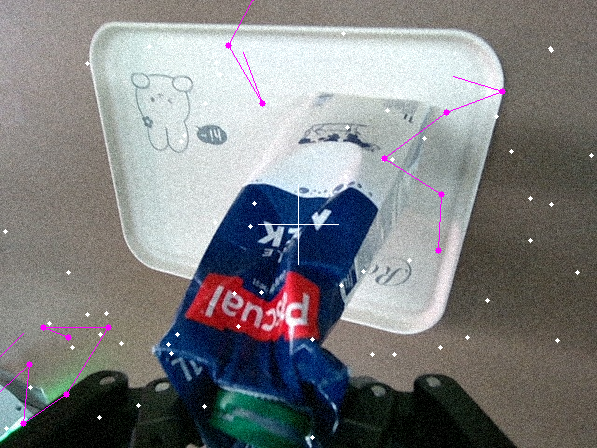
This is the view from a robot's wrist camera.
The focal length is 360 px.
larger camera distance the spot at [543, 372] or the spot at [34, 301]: spot at [34, 301]
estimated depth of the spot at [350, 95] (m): 0.244
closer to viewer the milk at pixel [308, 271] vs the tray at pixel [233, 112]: milk
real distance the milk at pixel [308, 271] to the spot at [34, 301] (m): 0.541
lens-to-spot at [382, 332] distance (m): 0.317
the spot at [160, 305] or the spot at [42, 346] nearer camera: spot at [160, 305]
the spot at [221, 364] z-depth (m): 0.095
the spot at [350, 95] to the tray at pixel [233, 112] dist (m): 0.093
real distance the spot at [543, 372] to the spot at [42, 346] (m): 0.640
